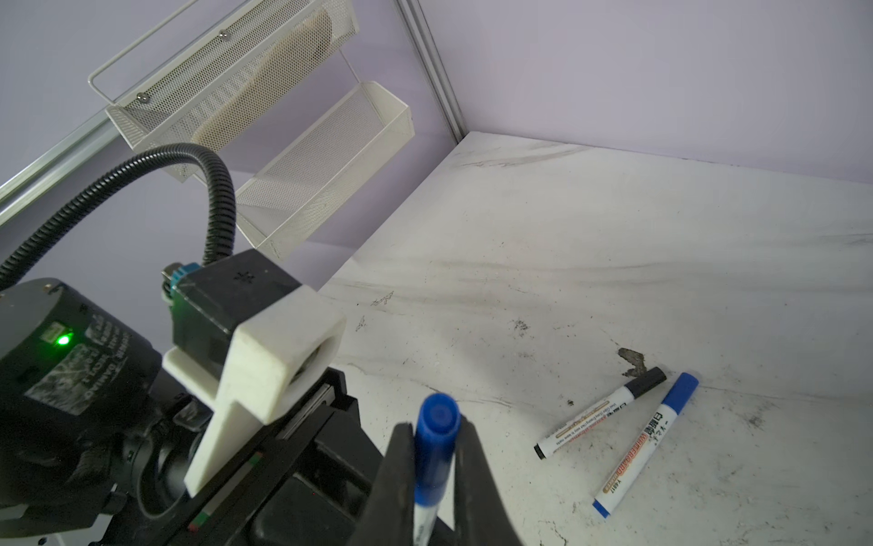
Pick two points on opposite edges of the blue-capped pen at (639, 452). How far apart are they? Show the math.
Real size ≈ 13.9 cm
Edges: (598, 512), (693, 375)
Apparent size = sqrt((693 - 598)^2 + (512 - 375)^2) = 167 px
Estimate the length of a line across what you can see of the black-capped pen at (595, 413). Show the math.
Real size ≈ 13.8 cm
Edges: (536, 453), (662, 370)
Apparent size = sqrt((662 - 536)^2 + (453 - 370)^2) = 151 px
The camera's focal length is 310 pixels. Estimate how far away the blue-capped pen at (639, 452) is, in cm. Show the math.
Depth = focal length * real size / apparent size = 310 * 13.9 / 167 = 25.8 cm
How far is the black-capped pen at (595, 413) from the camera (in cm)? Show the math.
Depth = focal length * real size / apparent size = 310 * 13.8 / 151 = 28.3 cm
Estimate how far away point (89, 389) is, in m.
0.127
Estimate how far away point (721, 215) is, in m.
0.347
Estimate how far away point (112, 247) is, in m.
0.479
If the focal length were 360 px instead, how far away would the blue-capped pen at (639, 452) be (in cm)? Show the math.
Depth = focal length * real size / apparent size = 360 * 13.9 / 167 = 30.0 cm
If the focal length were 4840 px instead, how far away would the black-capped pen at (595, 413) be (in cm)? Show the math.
Depth = focal length * real size / apparent size = 4840 * 13.8 / 151 = 442.3 cm
